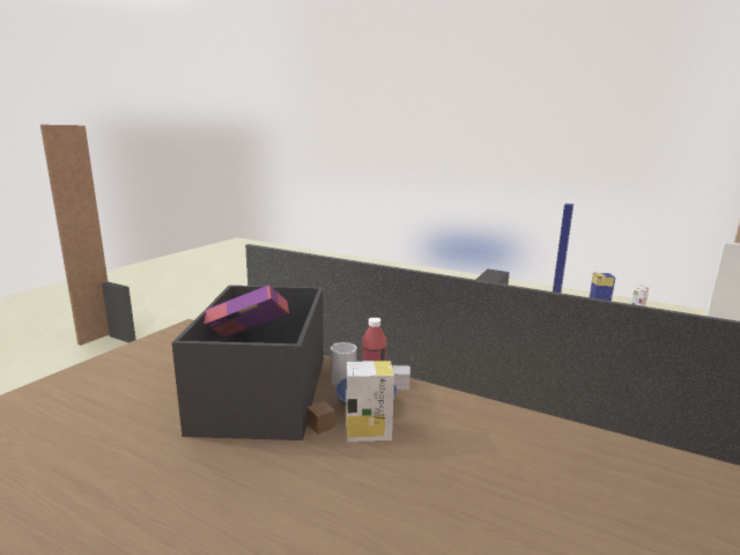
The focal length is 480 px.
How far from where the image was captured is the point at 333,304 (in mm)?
1752

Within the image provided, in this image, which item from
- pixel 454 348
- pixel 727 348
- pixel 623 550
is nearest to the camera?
pixel 623 550

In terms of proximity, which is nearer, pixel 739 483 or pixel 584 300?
pixel 739 483

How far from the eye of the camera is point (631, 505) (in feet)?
2.831

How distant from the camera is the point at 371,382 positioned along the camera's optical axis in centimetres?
98.7

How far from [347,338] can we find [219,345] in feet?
2.720

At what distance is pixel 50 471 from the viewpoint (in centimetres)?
92.1

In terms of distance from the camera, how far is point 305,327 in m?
1.052

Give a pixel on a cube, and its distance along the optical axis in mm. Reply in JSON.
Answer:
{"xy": [320, 417], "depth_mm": 1040}

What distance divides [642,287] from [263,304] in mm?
1595

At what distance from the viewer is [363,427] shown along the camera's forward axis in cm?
101.6

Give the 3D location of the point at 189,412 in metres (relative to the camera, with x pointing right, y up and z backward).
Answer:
(-0.380, -0.283, -1.012)

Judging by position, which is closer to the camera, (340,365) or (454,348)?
(340,365)

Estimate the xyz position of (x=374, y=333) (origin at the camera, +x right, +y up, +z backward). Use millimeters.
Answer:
(10, -142, -1221)

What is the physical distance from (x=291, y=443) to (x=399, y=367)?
0.363 m

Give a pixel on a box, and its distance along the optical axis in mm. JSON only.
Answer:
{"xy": [246, 311], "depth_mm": 1113}

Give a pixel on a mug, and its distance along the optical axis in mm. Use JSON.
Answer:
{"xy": [341, 360], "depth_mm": 1221}

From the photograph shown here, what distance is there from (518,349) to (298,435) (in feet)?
2.478

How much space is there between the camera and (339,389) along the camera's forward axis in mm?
1168

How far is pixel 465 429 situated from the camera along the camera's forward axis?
1.075 m
